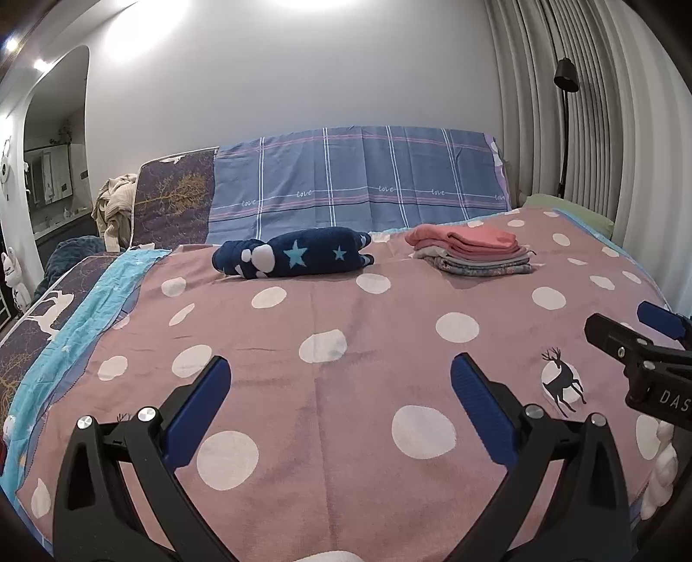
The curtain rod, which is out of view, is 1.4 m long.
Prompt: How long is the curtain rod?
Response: The curtain rod is 1.4 m long.

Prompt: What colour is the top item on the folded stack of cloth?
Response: The top item on the folded stack is coral pink.

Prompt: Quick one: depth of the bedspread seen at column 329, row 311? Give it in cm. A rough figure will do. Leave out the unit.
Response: 42

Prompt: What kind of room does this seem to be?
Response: It looks like a bedroom, with a large bed filling most of the view.

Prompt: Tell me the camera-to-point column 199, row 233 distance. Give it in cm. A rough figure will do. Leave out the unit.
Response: 107

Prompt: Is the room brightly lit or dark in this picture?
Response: Brightly lit, with overhead glare

